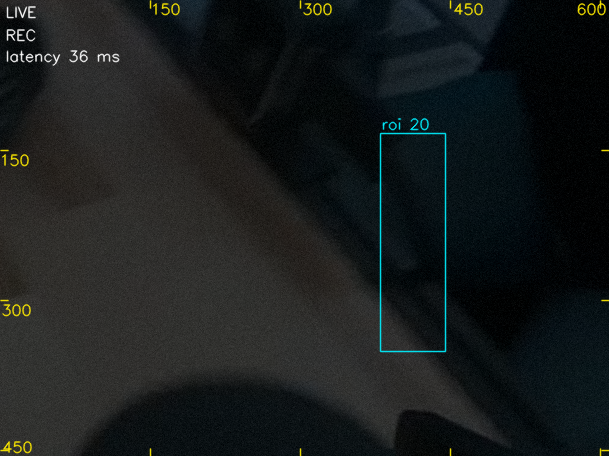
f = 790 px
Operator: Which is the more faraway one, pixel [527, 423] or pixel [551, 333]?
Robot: Pixel [551, 333]
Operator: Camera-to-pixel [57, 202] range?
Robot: 24 cm
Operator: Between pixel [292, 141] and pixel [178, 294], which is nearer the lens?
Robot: Pixel [178, 294]
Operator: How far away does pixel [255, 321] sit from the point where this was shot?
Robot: 24 cm
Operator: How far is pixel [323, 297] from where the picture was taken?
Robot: 25 cm
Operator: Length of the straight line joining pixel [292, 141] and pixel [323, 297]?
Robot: 6 cm
